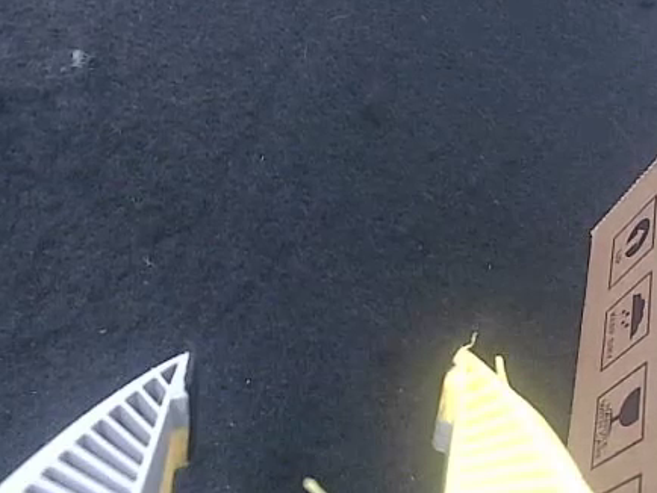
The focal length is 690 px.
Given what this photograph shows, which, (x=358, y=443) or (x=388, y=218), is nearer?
(x=358, y=443)

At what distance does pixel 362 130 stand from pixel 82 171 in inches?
4.04

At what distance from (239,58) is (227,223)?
79mm

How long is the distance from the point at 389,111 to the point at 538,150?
0.061 metres

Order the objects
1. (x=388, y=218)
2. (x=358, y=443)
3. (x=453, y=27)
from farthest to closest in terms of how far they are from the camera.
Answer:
1. (x=453, y=27)
2. (x=388, y=218)
3. (x=358, y=443)

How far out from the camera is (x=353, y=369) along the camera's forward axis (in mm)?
200

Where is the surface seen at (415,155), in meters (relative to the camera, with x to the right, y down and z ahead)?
(0.032, -0.034, 0.259)

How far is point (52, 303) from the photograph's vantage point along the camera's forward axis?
0.186m

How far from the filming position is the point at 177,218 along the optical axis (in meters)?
0.214

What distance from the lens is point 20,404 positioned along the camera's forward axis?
0.553ft

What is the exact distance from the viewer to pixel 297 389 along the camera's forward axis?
0.629ft

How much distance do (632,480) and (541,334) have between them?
0.070 m

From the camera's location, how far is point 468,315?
223 mm

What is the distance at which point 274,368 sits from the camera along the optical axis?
19.4 cm

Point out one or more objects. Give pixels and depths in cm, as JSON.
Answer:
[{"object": "box", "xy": [630, 363], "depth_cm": 18.6}]

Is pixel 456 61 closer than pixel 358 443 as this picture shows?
No

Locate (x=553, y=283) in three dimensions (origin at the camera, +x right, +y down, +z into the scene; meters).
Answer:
(0.076, 0.013, 0.240)

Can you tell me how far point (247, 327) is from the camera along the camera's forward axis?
199 millimetres
